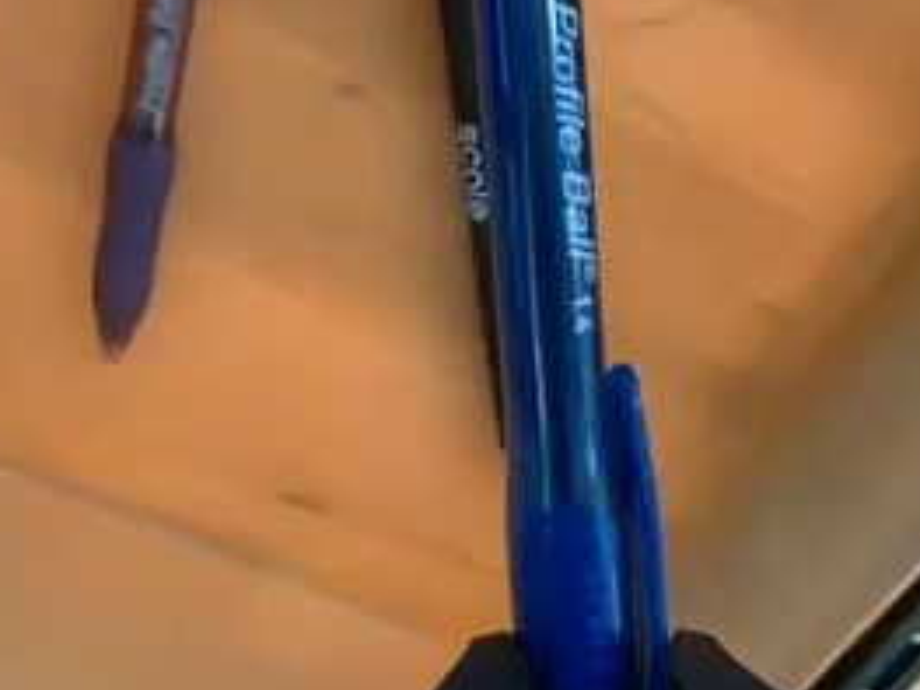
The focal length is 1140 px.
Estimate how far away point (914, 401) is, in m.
0.232
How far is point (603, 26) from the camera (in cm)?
20.8
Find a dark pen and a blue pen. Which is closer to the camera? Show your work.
Dark pen: at (141, 152), depth ≈ 19.7 cm
Blue pen: at (585, 502), depth ≈ 9.7 cm
Depths: 9.7 < 19.7
Closer: blue pen
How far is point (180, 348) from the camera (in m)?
0.229
